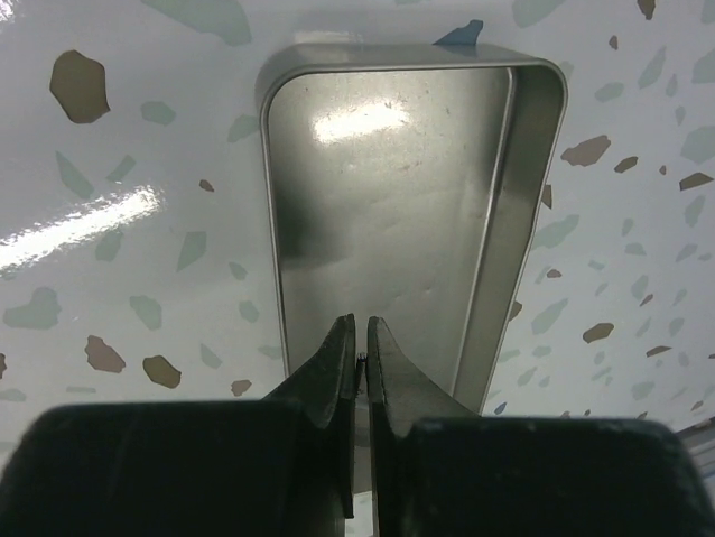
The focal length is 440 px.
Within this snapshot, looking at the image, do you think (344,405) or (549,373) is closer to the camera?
(344,405)

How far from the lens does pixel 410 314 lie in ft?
0.654

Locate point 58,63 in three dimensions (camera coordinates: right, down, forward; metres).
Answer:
(-0.080, -0.055, 0.118)

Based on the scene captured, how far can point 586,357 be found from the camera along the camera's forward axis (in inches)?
9.90

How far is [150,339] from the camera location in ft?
0.571

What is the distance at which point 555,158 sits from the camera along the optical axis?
171mm

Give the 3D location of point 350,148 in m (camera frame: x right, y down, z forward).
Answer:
(-0.002, -0.040, 0.149)

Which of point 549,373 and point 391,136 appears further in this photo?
point 549,373

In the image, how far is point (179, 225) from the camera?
15.1 cm

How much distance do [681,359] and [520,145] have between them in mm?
222

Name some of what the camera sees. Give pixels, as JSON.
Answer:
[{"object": "empty metal tray", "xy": [535, 223]}]

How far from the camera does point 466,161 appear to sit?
0.163 m

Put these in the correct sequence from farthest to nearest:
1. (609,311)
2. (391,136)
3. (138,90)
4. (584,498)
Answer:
(609,311) → (391,136) → (138,90) → (584,498)

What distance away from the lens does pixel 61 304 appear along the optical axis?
157 mm

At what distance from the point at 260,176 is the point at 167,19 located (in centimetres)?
5.0

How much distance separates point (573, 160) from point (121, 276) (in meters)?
0.176

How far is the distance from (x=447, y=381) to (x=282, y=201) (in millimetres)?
138

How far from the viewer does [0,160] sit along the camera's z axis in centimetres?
12.8
